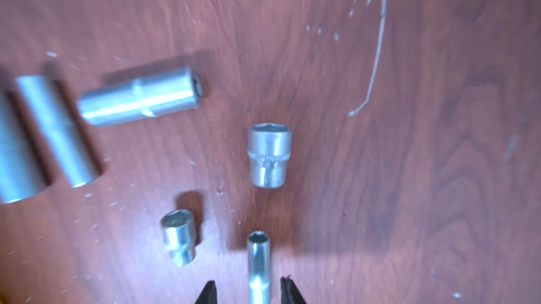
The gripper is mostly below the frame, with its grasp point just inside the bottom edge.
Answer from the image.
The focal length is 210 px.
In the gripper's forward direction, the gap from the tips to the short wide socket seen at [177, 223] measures 1.4 centimeters.
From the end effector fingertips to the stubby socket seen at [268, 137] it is 6.7 centimeters.
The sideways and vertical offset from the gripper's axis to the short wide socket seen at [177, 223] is 3.6 centimeters left and 2.7 centimeters up.
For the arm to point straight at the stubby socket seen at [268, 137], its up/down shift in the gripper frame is 6.6 centimeters up.
